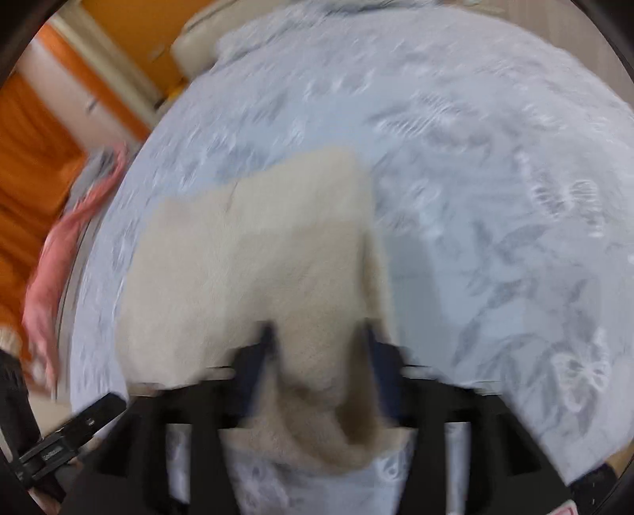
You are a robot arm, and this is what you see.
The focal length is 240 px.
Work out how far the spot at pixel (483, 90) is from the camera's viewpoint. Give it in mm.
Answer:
231 millimetres, roughly.
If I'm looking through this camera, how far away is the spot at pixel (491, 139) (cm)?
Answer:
It's roughly 19.7 centimetres from the lens.
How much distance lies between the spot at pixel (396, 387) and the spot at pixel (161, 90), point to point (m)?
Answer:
2.468 metres
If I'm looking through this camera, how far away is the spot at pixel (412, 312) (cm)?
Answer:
About 16.7 centimetres from the camera.
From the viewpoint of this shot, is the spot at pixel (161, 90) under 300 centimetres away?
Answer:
yes
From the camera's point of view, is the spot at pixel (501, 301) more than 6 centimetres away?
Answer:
yes
